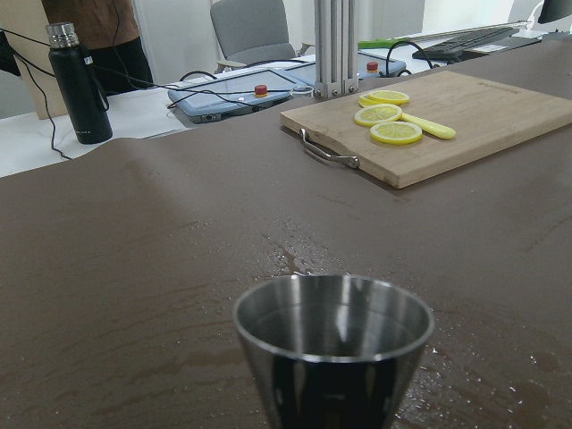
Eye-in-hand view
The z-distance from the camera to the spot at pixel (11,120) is 103.9 cm.
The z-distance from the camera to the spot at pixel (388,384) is 15.0 cm.
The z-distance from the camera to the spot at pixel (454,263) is 31.7 cm.
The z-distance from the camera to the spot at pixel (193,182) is 45.8 cm.
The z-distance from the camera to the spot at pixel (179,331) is 27.9 cm.
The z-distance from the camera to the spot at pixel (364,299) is 19.7 cm.
